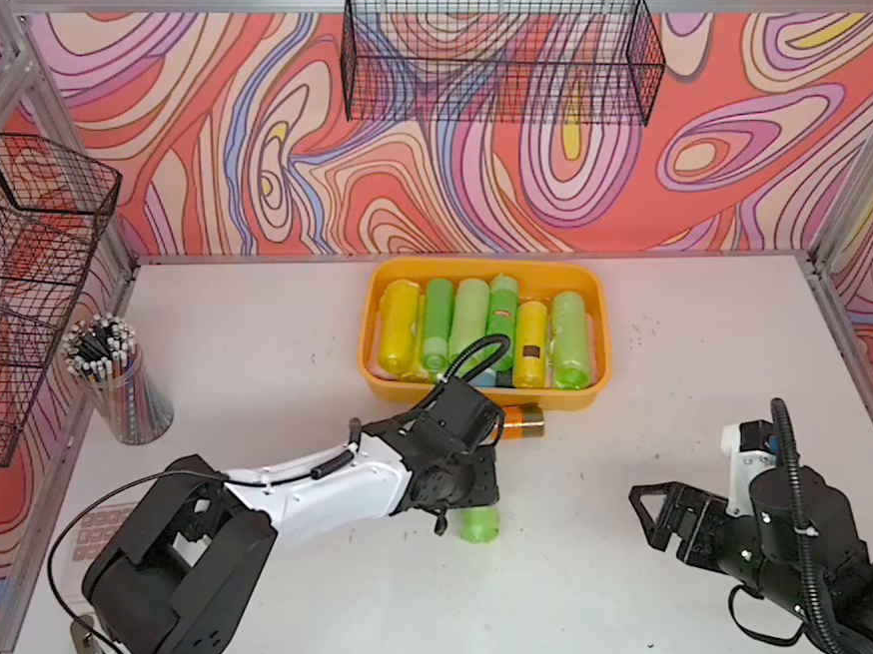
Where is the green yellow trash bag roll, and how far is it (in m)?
(530, 363), 0.990 m
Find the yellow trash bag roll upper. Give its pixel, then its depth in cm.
(399, 317), 104.2 cm
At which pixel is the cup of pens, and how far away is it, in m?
(105, 356), 0.871 m
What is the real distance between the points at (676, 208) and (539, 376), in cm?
42.1
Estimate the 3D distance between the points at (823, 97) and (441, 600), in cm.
86.9
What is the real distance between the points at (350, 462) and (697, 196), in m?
0.824
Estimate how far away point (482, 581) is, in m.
0.883
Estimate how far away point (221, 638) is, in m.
0.485
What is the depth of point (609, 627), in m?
0.855
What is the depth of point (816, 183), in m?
1.163
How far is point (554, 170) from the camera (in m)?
1.141
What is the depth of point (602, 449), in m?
0.997
